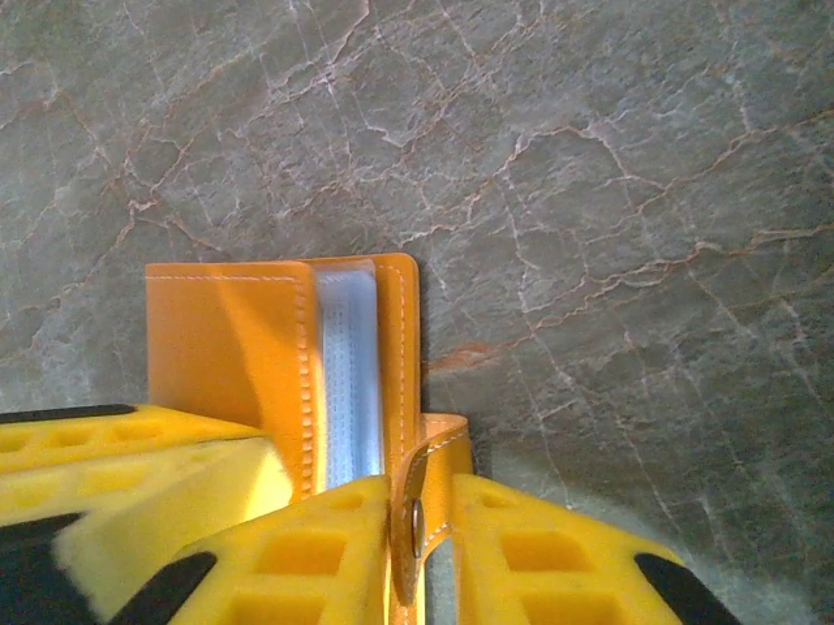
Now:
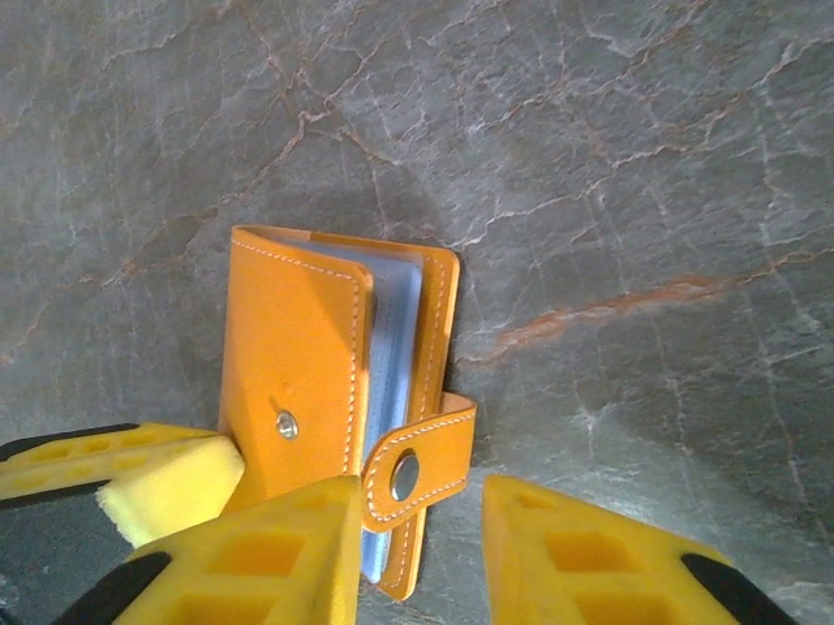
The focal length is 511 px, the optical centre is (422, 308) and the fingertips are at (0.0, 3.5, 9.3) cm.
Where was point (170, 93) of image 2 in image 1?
[5, 183]
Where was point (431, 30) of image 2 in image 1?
[238, 123]
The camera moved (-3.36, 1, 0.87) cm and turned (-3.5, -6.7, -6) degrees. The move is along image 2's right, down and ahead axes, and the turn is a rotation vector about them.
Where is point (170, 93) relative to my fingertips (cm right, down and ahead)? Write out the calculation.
Same point in image 1: (5, 183)
Lens distortion: small
Corrected for the turn = (5, 183) rotated by (3.5, 6.7, 6) degrees = (105, 123)
Disparity in x = 105 - 170 = -65 px
Pixels from centre = 105 - 422 = -317 px
Depth = (focal length · move right - pixels from centre · move ahead) / disparity = (511 · (-3.36) - (-317) · 0.87) / (-65) = (-1716.96 - (-275.79)) / (-65) = -1441.17 / (-65) = 22.2 cm
Right of the camera ≈ -11.1 cm
Down from the camera ≈ -9.5 cm
From the fingertips = (right, down, depth) - fingertips = (-11.1, -9.5, 22.2) - (0.0, 3.5, 9.3) = (-11.1, -13.0, 12.9) cm
If I closed now, would that point be between the fingertips? no
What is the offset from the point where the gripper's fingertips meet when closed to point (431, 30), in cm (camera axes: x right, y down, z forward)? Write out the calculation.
Same point in image 1: (238, 123)
Lens distortion: small
Corrected for the turn = (238, 123) rotated by (3.5, 6.7, 6) degrees = (321, 78)
Disparity in x = 321 - 431 = -110 px
Pixels from centre = 321 - 422 = -101 px
Depth = (focal length · move right - pixels from centre · move ahead) / disparity = (511 · (-3.36) - (-101) · 0.87) / (-110) = (-1716.96 - (-87.87)) / (-110) = -1629.09 / (-110) = 14.8 cm
Right of the camera = (x - centre x) · depth / focal length = (431 - 422) · 14.8 / 511 = 0.3 cm
Down from the camera = (y - centre y) · depth / focal length = (30 - 308) · 14.8 / 511 = -8.1 cm
From the fingertips = (right, down, depth) - fingertips = (0.3, -8.1, 14.8) - (0.0, 3.5, 9.3) = (0.3, -11.6, 5.5) cm
If I closed now, would that point be between the fingertips? no
